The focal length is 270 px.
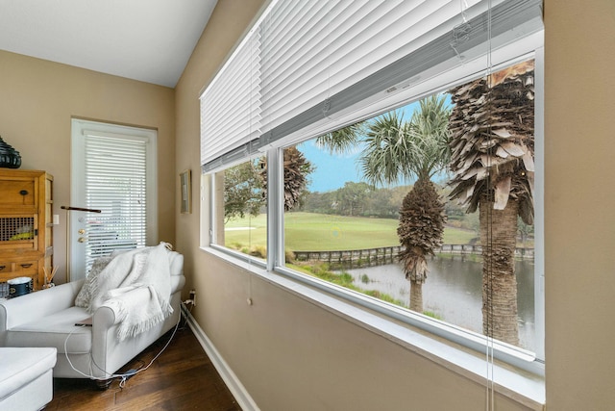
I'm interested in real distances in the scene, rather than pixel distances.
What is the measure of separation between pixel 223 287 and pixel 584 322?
75.8 inches

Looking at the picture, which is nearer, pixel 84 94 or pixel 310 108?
pixel 310 108

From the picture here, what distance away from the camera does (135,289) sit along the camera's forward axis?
2.06 meters

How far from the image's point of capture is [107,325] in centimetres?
178

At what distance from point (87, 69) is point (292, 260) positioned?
339 cm

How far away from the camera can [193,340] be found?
99.9 inches

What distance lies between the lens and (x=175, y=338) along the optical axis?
2.58 meters

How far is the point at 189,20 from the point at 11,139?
2180 mm

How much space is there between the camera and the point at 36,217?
2465mm

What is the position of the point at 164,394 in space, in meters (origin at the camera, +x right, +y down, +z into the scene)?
(-0.95, 1.25, 1.80)

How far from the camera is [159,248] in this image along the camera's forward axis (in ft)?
8.11

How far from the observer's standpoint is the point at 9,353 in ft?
4.90

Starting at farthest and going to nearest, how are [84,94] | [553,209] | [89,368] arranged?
[84,94], [89,368], [553,209]

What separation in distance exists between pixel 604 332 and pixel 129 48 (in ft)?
11.8

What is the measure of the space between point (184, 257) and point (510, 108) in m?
3.09

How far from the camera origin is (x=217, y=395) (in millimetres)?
1776

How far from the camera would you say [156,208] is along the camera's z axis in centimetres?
341

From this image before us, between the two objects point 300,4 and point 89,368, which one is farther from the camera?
point 89,368

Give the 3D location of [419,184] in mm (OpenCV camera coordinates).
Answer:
(332, -63, 802)

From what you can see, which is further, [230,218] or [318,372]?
[230,218]

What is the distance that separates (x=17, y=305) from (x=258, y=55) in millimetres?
2325

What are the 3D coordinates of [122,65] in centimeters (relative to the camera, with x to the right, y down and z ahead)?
(-203, -153, 297)

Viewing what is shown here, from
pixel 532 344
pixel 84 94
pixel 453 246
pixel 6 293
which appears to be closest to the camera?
pixel 532 344
